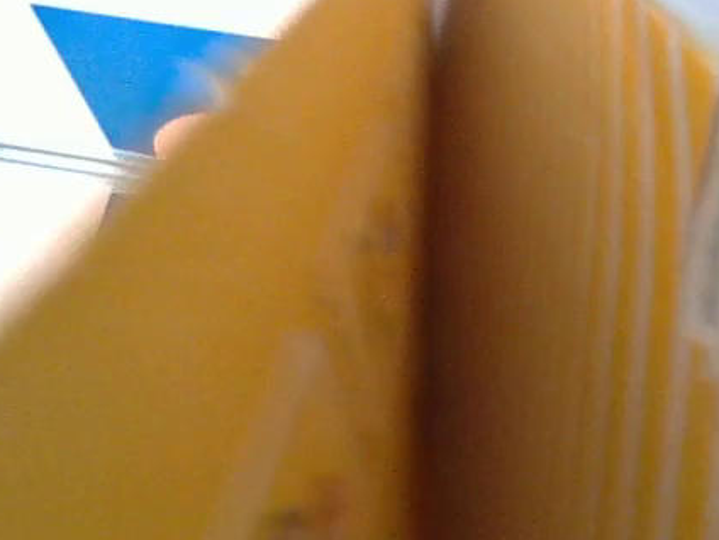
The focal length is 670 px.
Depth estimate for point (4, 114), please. 897 mm
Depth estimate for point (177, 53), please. 730 mm
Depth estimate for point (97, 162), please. 951 mm
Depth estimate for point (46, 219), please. 925 mm
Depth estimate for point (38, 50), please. 771 mm
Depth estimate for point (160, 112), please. 827 mm
